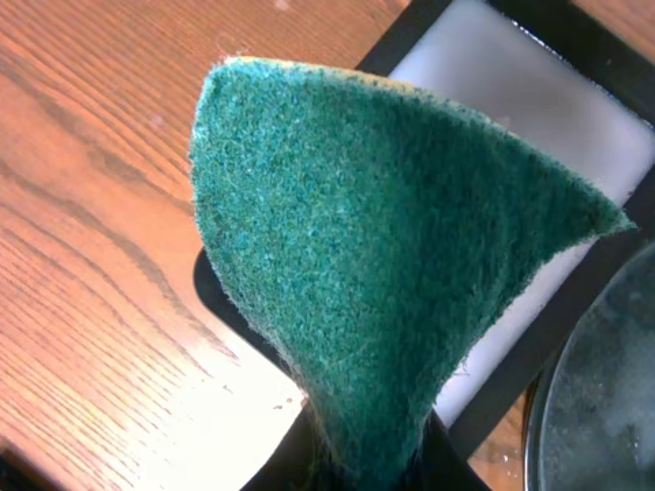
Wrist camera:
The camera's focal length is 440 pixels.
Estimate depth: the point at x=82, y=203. Roughly 305 mm.
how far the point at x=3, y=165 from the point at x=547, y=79 Roughly 365 mm.
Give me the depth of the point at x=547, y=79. Roughly 277 mm.
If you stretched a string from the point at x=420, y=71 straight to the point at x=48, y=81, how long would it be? Roughly 250 mm.
